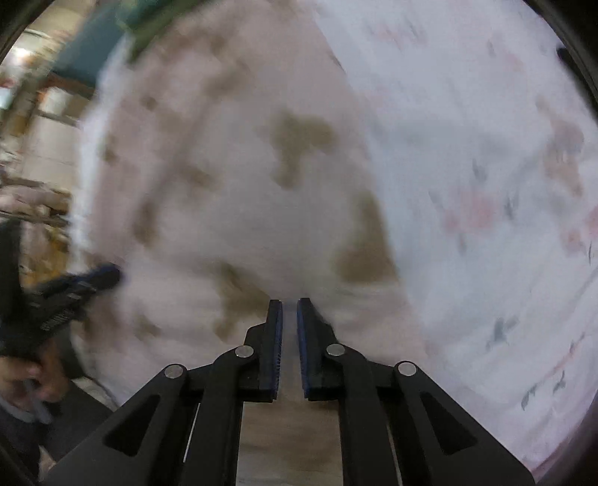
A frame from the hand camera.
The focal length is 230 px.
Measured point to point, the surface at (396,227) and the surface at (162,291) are 15.5 cm apart.
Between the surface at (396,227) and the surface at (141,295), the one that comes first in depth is the surface at (396,227).
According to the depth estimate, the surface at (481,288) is 9.7 cm from the camera.
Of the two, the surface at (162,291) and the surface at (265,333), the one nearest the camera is the surface at (265,333).
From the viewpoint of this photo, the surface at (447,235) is 10.7 cm away.
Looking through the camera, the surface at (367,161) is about 12.6 cm away.
